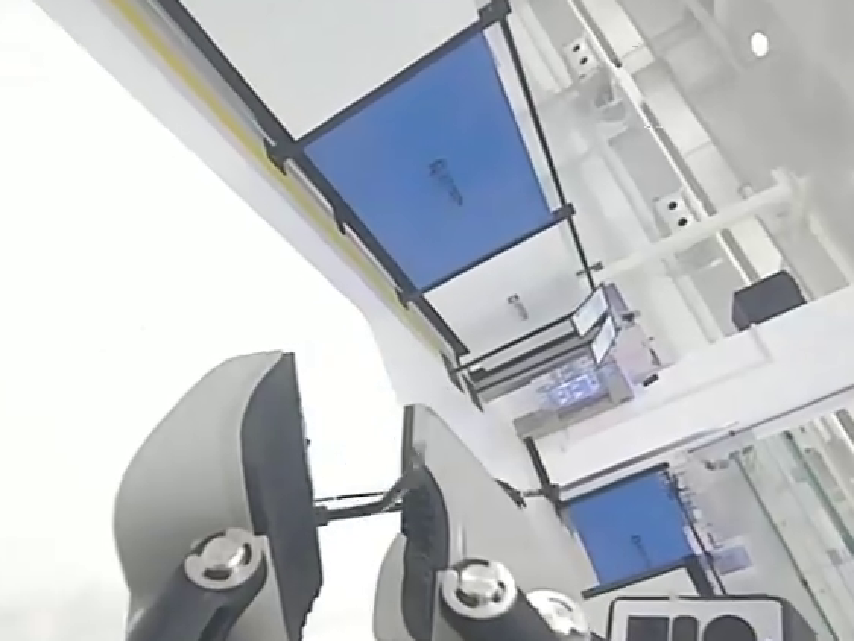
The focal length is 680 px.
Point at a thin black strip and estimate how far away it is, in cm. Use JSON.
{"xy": [496, 8], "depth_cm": 232.8}
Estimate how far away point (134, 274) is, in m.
0.384
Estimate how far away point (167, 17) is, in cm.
221.8
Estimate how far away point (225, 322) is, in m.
0.465
